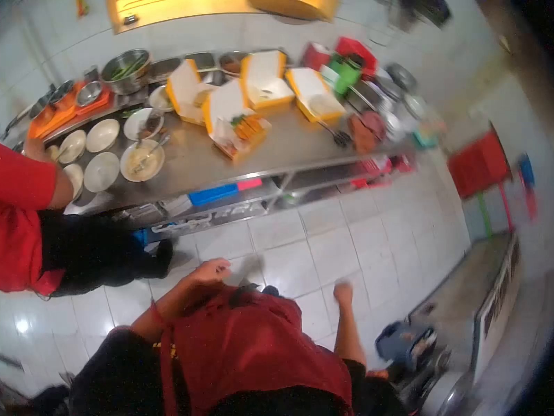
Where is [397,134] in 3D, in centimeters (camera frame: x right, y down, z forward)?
(64.6, -38.3, 95.4)

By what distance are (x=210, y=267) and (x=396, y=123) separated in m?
1.07

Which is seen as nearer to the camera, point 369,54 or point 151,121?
point 151,121

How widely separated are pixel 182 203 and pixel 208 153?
0.31m

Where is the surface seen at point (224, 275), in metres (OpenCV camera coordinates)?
(-0.157, 0.205, 0.612)

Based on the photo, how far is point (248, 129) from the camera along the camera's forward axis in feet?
2.37

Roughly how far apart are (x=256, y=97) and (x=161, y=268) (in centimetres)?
116.3

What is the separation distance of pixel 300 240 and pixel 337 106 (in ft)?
3.24

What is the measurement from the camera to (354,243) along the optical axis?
5.528 feet

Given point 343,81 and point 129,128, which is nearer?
point 129,128

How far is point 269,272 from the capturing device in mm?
1463

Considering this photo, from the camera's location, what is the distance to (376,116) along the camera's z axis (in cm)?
91.8

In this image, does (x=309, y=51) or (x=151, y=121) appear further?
(x=309, y=51)

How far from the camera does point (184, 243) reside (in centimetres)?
134.3

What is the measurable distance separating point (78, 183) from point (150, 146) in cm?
29.3

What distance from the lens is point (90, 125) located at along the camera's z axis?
0.54 meters

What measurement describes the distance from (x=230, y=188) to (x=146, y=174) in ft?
1.39

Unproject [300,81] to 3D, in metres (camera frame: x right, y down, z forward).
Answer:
(0.120, -0.565, 0.837)

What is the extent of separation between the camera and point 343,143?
876 mm

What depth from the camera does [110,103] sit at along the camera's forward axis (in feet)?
1.87

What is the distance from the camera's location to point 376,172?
127.3cm
